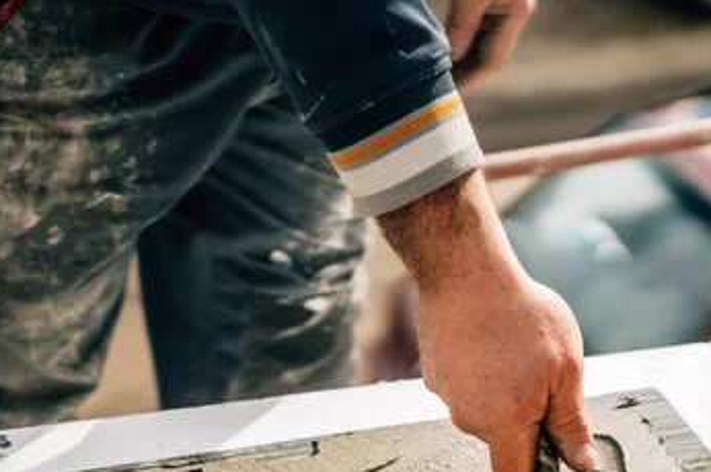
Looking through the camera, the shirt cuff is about 1.07 m away.
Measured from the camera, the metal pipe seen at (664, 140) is 1.69 m away.
